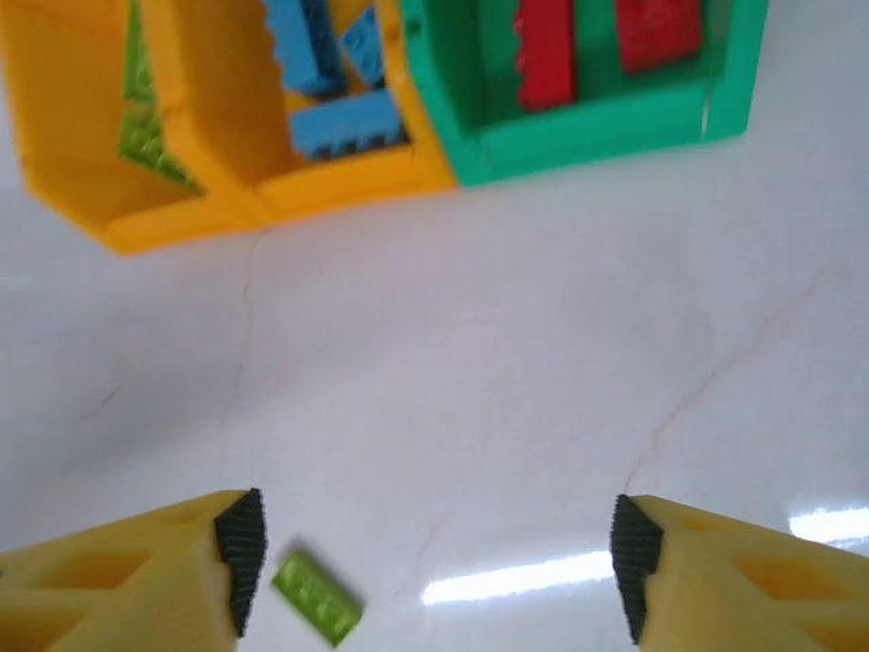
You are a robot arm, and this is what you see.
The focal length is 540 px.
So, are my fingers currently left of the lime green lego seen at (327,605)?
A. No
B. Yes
A.
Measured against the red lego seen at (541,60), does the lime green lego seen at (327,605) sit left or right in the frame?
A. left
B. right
A.
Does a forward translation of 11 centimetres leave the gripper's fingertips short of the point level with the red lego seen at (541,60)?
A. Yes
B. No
A.
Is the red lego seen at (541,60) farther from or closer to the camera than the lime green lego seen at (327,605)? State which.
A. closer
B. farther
A.
